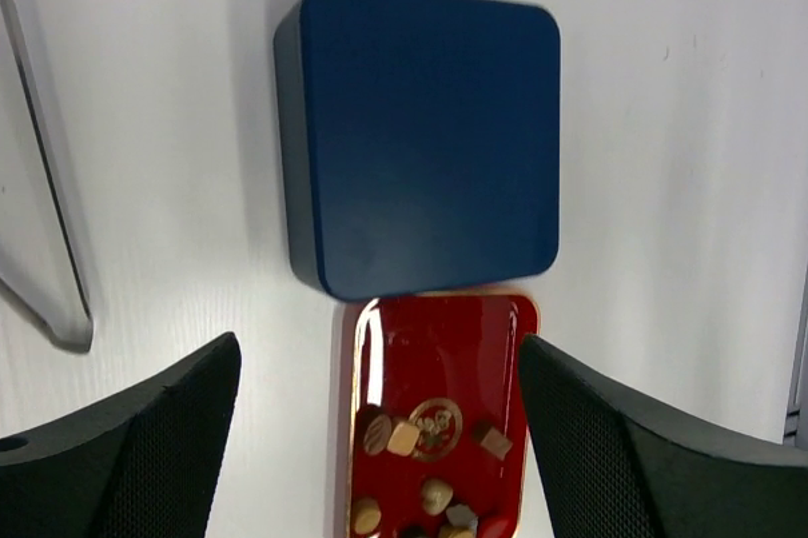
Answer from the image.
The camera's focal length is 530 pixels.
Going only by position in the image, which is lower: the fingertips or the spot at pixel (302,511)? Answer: The spot at pixel (302,511) is lower in the image.
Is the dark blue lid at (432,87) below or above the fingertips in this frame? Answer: The dark blue lid at (432,87) appears above the fingertips in the frame.
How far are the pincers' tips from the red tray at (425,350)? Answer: The red tray at (425,350) is 273 millimetres away.
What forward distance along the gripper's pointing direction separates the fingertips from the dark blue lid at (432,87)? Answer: 214 millimetres along the approach axis.
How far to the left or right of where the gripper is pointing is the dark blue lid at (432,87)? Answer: Should be 31 millimetres right.
